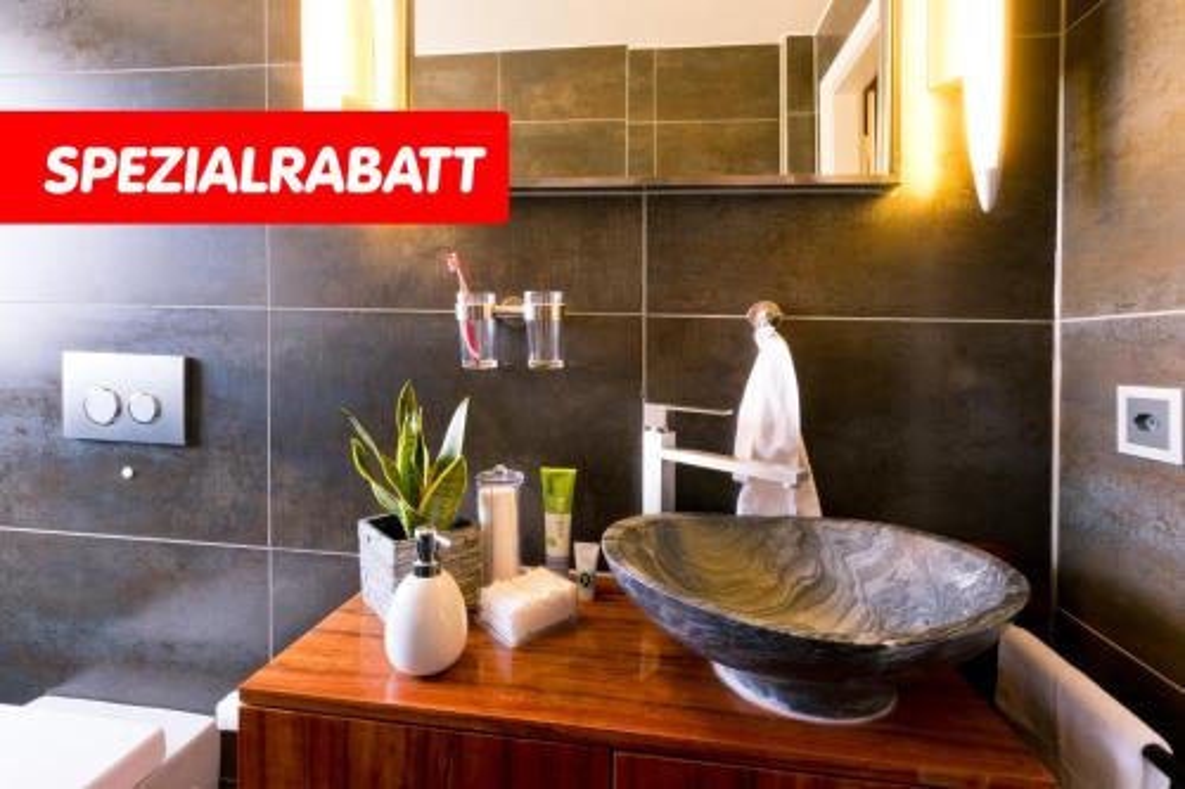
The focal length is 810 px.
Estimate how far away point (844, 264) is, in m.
1.308
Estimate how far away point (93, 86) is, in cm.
149.9
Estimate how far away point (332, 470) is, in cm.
144.5
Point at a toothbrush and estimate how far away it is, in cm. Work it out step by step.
Location: (460, 297)
Edge pixels: (451, 249), (475, 361)
Size in pixels = sqrt((475 - 451)^2 + (361 - 249)^2) = 115 px
Actual size: about 19.1 cm
Distance from the camera = focal length * actual size / size in pixels = 810 * 19.1 / 115 = 134.5 cm
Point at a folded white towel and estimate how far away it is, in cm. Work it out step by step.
Location: (773, 432)
Edge pixels: (766, 328), (778, 512)
Size in pixels = sqrt((778 - 766)^2 + (512 - 328)^2) = 184 px
Actual size: about 28.5 cm
Distance from the camera = focal length * actual size / size in pixels = 810 * 28.5 / 184 = 125.5 cm
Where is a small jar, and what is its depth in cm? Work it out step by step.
Location: (498, 522)
Edge pixels: (498, 465), (501, 579)
Size in pixels = sqrt((501 - 498)^2 + (579 - 465)^2) = 114 px
Actual size: about 17.0 cm
Distance from the camera = focal length * actual size / size in pixels = 810 * 17.0 / 114 = 120.8 cm
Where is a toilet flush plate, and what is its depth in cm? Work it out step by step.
Location: (124, 396)
Edge pixels: (62, 389), (183, 403)
Size in pixels = sqrt((183 - 62)^2 + (403 - 389)^2) = 122 px
Actual size: about 22.3 cm
Distance from the camera = focal length * actual size / size in pixels = 810 * 22.3 / 122 = 148.1 cm
